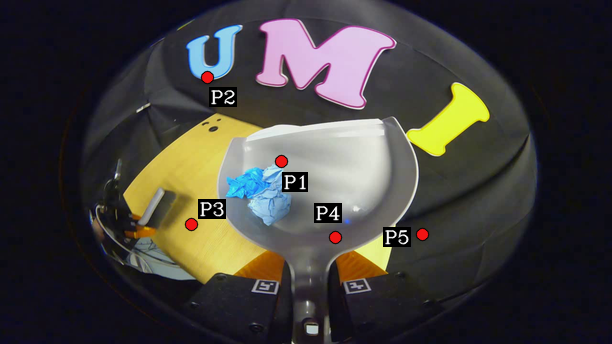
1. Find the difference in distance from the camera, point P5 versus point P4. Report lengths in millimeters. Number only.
337
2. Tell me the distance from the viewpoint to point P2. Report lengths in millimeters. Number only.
407
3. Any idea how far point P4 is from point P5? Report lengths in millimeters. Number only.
620
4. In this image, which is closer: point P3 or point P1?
point P1
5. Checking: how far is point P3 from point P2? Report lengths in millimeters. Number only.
659
